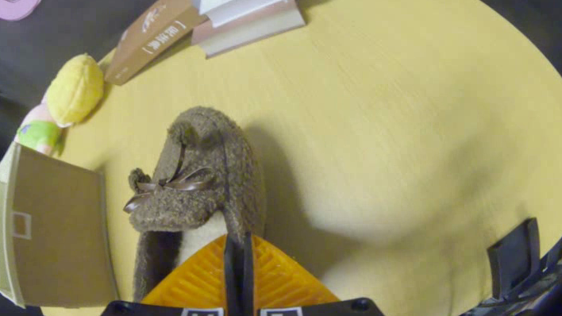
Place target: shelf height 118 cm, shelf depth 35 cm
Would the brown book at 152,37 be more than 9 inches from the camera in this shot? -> Yes.
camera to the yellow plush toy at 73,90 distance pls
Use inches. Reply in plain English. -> Measured from the camera, the yellow plush toy at 73,90 is 15.5 inches away.
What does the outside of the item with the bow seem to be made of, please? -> It seems to be made of a soft, fuzzy fleece-like fabric.
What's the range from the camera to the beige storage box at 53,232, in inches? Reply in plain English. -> The range from the camera to the beige storage box at 53,232 is 9.1 inches.
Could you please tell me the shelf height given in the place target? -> The shelf height given is 118 cm.
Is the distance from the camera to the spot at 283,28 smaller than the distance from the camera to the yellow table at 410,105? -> No.
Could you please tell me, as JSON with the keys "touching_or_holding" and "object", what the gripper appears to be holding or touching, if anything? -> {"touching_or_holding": true, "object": "fuzzy brown slipper-like shoe with a bow"}
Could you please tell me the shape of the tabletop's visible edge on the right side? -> The visible edge on the right side is curved and rounded.
